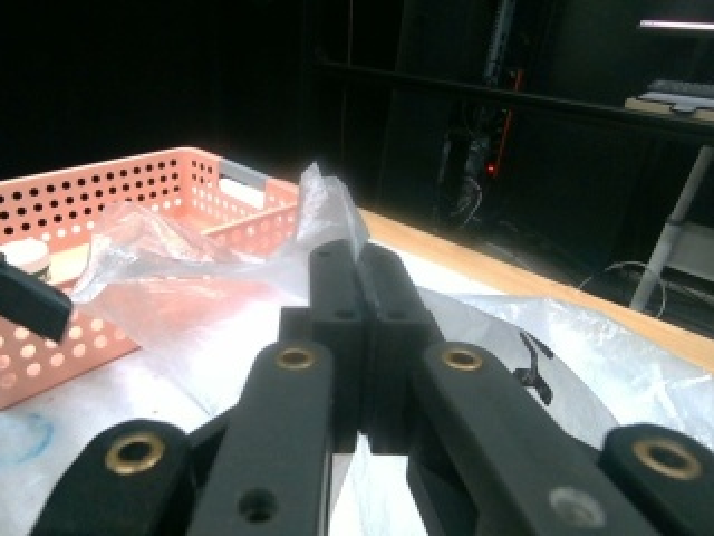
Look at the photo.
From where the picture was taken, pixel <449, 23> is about 1.52 m away.
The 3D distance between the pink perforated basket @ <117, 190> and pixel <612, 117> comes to 0.93 m.
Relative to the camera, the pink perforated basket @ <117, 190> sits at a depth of 0.49 m.
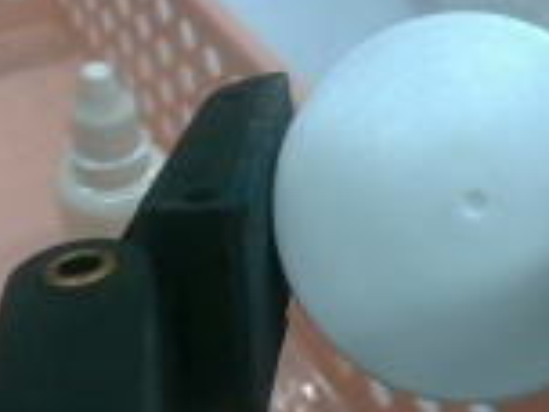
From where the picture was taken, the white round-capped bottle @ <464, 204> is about 0.07 m away.
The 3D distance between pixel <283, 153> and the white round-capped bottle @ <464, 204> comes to 0.02 m.
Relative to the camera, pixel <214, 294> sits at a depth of 0.07 m.
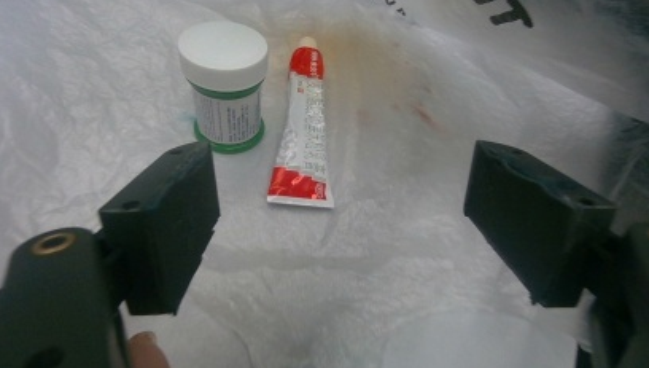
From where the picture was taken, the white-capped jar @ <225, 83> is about 0.16 m away.
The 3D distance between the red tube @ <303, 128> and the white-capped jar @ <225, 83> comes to 0.05 m.
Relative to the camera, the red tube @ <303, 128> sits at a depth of 0.19 m.
